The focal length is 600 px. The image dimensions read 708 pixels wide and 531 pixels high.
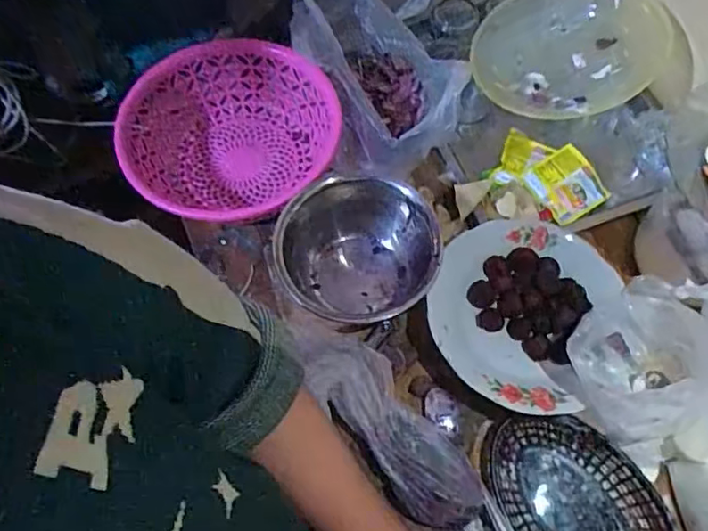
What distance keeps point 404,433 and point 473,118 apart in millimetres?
458

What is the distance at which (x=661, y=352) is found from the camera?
0.62 metres

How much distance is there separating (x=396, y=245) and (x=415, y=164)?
0.333 feet

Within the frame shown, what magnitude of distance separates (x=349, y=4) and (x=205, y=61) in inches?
8.28

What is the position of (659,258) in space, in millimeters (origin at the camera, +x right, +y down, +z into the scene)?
(356, -8, 697)

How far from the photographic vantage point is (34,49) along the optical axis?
158.3 centimetres

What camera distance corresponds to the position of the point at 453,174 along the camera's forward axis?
2.507 feet

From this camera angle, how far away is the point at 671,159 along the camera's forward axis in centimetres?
50.8

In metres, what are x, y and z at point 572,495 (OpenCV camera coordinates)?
(0.221, 0.233, 0.604)

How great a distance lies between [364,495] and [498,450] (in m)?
0.20

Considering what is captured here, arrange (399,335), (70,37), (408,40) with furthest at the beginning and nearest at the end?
1. (70,37)
2. (408,40)
3. (399,335)

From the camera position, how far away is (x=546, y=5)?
0.76m

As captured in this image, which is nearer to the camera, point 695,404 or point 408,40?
point 695,404

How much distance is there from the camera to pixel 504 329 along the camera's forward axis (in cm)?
62.1

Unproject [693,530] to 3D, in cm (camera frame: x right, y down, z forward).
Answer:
(32.1, 25.1, 56.6)

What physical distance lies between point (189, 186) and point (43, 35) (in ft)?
3.60

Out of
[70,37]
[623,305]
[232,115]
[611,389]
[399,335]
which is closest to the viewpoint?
[611,389]

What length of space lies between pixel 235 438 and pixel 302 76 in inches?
20.24

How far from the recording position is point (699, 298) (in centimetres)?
56.5

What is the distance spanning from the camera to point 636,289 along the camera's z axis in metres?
0.59

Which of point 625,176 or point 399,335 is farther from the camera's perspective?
point 625,176

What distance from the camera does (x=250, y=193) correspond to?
774mm

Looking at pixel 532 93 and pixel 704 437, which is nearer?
pixel 704 437
